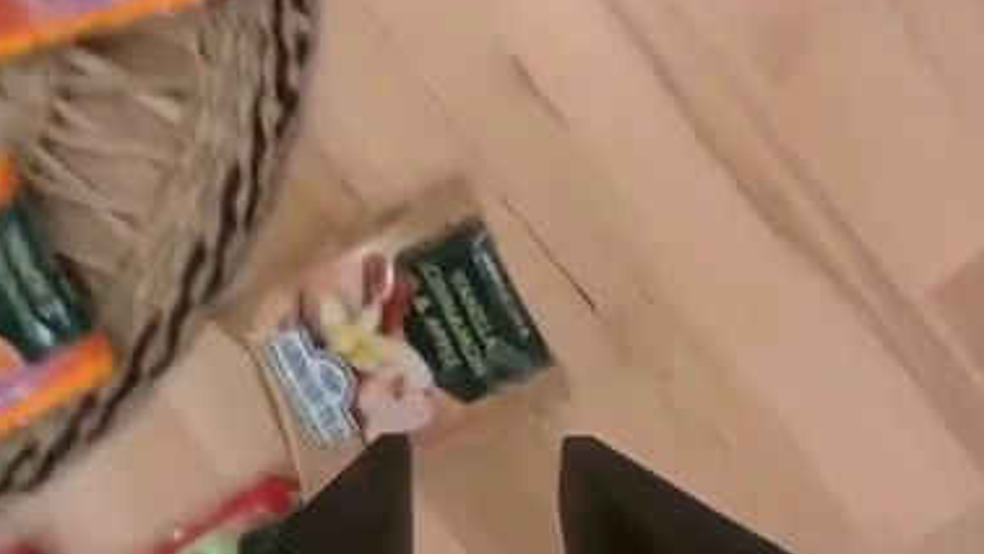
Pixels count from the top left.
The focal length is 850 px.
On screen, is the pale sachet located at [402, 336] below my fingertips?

nope

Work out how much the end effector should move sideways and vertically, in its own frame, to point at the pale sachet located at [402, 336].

left: 1.2 cm, then down: 2.5 cm

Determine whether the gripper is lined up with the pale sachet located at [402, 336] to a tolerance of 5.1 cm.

yep

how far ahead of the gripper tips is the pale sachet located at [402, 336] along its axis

10.7 cm

